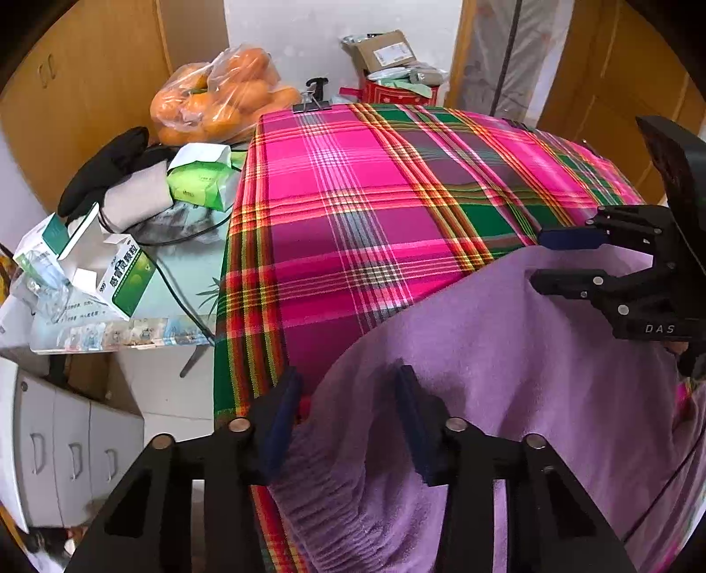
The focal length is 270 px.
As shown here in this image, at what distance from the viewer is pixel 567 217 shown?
0.662 ft

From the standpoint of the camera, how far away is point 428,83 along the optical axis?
732 millimetres

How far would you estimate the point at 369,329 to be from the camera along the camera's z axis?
0.462 ft

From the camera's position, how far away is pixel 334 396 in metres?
0.110

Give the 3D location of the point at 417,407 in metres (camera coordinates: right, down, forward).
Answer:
(0.023, 0.036, 0.087)

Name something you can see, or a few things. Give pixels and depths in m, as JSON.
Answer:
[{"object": "binder clip", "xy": [311, 106], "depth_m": 0.291}, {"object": "purple knit garment", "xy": [508, 375], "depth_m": 0.120}, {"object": "red box", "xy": [397, 93], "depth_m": 0.741}]

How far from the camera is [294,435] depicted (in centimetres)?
9.8

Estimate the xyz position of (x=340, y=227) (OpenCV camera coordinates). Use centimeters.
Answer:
(-0.7, -5.0, 17.6)

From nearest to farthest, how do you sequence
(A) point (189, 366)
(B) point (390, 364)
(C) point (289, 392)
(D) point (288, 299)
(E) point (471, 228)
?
(C) point (289, 392), (B) point (390, 364), (D) point (288, 299), (E) point (471, 228), (A) point (189, 366)

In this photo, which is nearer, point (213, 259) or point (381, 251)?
point (381, 251)

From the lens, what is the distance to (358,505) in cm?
8.7

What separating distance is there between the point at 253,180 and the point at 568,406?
0.911 feet

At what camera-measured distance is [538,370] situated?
4.68 inches

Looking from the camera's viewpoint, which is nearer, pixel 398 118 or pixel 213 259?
pixel 398 118

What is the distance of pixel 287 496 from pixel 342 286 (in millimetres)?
111

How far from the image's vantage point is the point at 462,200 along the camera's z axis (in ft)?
0.645

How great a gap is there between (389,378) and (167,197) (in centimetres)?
45.1

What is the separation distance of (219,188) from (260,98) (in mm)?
230
